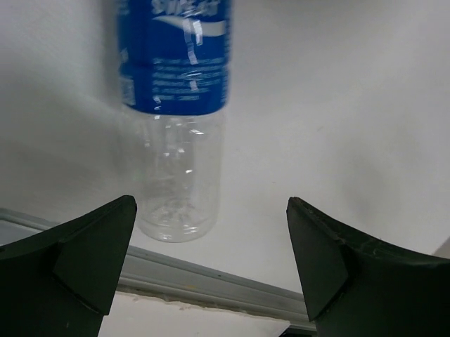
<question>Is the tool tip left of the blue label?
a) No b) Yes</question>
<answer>a</answer>
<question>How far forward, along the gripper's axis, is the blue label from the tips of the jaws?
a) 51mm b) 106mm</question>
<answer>a</answer>
